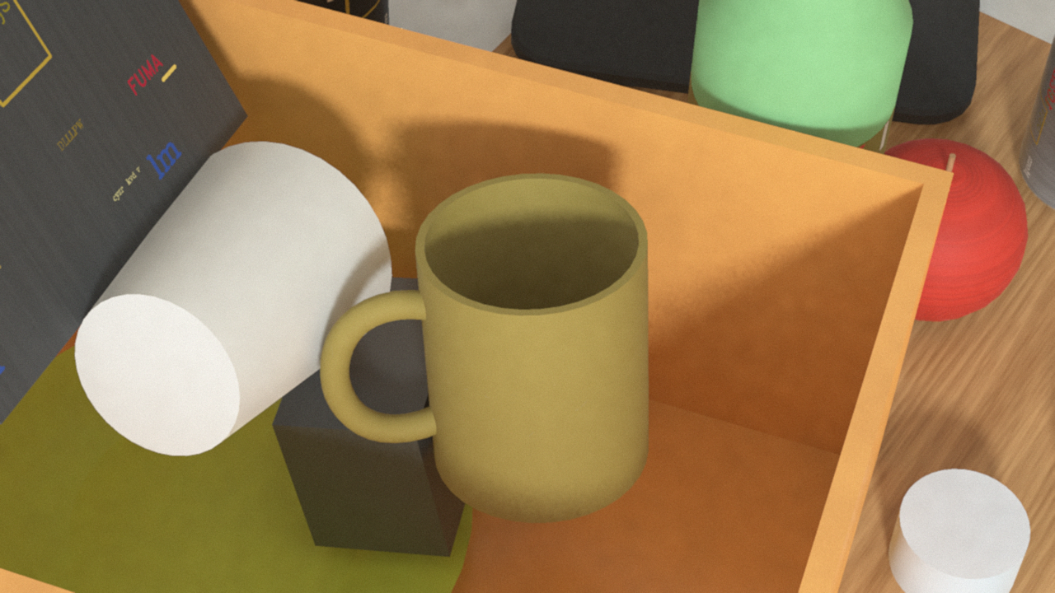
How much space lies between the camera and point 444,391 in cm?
69.9

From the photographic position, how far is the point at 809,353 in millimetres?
800

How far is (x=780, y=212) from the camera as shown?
74.6 cm

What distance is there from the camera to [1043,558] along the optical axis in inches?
32.17

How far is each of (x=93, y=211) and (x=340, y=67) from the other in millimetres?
126

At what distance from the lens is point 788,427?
2.756 ft

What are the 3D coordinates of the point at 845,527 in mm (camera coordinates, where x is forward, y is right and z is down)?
(624, 95, 69)

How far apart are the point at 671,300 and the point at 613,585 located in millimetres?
112

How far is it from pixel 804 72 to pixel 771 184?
0.045 metres

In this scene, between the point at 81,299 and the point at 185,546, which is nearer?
the point at 81,299

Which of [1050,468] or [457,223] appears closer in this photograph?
[457,223]

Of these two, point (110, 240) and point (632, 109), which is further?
point (632, 109)

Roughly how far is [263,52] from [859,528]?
0.298 meters

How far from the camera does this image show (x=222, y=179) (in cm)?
70.9

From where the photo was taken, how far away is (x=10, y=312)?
25.28 inches

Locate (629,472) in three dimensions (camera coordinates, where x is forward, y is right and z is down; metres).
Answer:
(0.722, 0.035, 0.061)

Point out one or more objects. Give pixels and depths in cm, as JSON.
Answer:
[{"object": "cap", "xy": [958, 535], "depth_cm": 79.0}, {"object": "mug", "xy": [514, 373], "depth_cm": 67.4}]

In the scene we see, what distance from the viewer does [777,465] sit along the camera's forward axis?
33.01 inches
